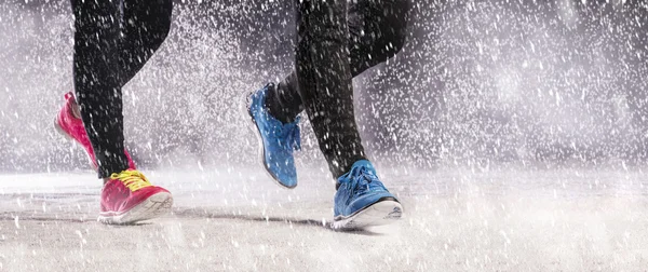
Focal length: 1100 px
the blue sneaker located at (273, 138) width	0.1 meters
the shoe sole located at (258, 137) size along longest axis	0.3 meters
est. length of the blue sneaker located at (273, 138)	0.3 meters
